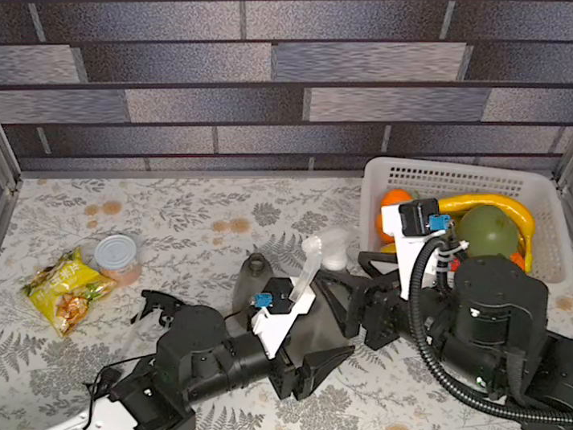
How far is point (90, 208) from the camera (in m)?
1.184
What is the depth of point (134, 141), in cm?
121.3
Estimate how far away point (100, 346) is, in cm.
98.6
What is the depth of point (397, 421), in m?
0.904
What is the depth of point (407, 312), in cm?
55.6
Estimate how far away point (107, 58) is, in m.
1.066
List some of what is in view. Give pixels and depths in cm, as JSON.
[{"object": "yellow snack packet", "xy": [64, 290], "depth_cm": 100.7}, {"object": "pink tin can", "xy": [115, 255], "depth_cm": 102.9}, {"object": "black spray nozzle", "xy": [153, 300], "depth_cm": 102.7}]
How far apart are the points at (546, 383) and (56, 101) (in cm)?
98.5
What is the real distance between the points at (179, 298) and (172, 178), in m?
0.305
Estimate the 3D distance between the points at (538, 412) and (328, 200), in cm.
76.7
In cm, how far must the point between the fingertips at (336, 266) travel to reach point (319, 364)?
11.0
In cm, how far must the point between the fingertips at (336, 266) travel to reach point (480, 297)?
20.8
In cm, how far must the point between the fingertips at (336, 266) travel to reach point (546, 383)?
24.3
